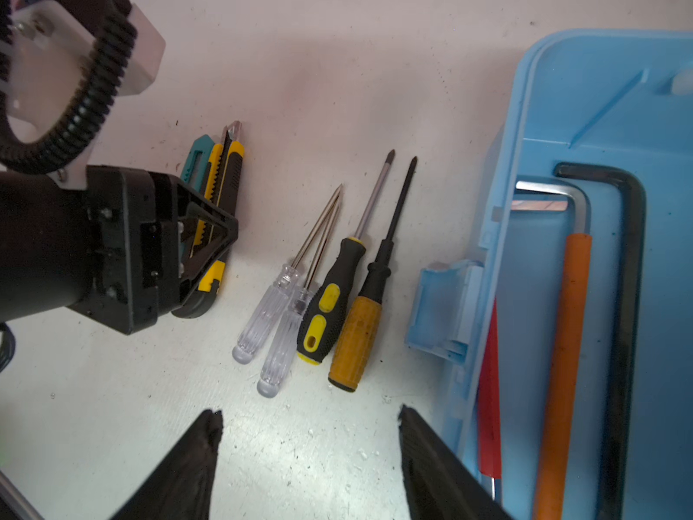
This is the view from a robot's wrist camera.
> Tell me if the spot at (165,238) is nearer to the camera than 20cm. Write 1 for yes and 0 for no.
1
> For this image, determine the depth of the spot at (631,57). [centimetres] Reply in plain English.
Seen from the camera, the spot at (631,57) lies at a depth of 16.0cm.
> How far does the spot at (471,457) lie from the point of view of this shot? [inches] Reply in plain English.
The spot at (471,457) lies at roughly 7.2in from the camera.
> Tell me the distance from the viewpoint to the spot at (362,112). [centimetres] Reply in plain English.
Looking through the camera, the spot at (362,112) is about 24.3cm away.
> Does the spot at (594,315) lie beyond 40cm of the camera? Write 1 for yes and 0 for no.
0
